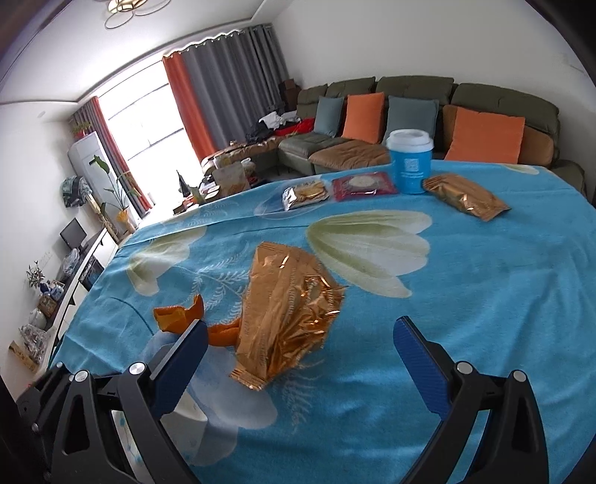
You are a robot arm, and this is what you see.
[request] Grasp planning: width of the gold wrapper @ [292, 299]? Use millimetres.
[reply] around 61mm
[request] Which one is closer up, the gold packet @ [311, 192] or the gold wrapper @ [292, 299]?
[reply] the gold wrapper
